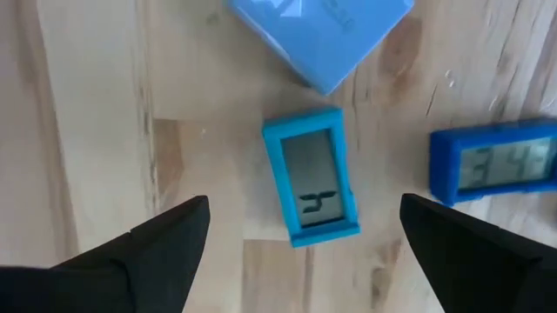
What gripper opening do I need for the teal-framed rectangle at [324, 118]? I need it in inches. 1.3 in
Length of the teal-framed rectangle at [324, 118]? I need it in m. 0.061 m
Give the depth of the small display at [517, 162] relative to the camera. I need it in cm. 13.3 cm
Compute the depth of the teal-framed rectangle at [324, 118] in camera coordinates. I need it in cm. 12.0 cm
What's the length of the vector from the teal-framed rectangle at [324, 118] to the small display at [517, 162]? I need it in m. 0.097 m
